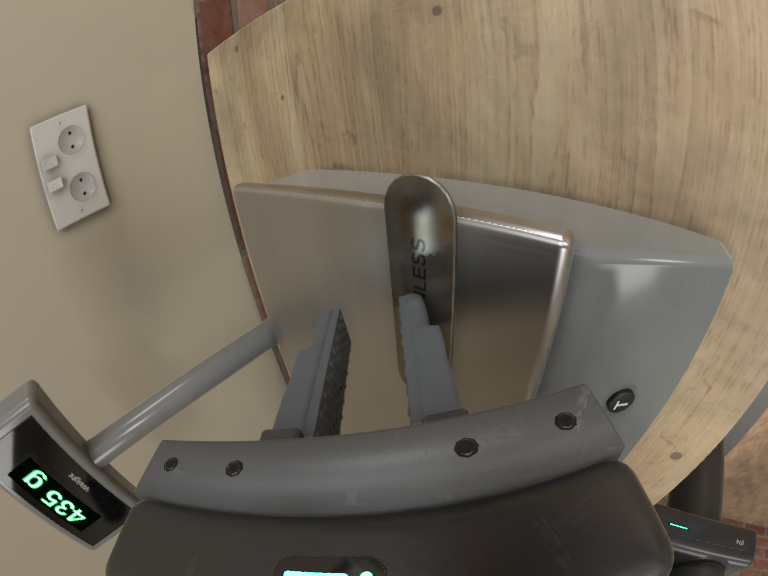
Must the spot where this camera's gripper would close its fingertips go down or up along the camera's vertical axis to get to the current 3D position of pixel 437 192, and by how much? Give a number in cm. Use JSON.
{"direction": "up", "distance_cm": 5.0}

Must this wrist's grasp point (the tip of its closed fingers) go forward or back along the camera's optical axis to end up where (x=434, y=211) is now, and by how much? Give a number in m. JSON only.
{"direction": "back", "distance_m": 0.032}

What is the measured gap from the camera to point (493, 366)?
0.141m

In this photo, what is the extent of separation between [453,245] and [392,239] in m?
0.030

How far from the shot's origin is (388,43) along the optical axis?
19.7 cm

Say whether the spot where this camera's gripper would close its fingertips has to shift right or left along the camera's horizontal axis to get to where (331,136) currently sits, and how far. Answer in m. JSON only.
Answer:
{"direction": "left", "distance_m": 0.043}

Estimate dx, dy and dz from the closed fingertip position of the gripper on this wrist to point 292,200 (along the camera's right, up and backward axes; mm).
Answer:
(-48, 65, -26)

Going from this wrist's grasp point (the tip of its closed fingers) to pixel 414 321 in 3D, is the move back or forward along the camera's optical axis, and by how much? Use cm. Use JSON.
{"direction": "back", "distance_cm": 2.8}

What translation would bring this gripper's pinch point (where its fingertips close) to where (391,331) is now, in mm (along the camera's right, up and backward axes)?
(9, -9, -24)

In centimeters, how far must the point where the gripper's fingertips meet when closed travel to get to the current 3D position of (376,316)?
2.6

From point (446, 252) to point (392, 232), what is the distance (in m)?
0.027

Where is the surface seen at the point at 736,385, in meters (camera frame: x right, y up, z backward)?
(0.254, -0.070, -0.131)

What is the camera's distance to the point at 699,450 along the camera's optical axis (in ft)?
0.539

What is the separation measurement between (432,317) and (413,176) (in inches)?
2.52

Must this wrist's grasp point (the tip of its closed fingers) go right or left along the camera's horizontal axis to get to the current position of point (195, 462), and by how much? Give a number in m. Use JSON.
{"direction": "left", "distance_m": 0.041}

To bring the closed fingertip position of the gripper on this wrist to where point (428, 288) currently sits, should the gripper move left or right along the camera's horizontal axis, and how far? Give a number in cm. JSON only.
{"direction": "right", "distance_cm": 2.4}

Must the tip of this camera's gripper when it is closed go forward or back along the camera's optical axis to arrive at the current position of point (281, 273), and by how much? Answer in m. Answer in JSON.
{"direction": "forward", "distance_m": 0.075}

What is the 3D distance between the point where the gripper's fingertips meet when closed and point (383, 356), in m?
0.048

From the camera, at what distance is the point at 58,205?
264 mm

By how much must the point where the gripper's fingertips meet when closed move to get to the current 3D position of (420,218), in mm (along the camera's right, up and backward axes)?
(19, 42, 26)
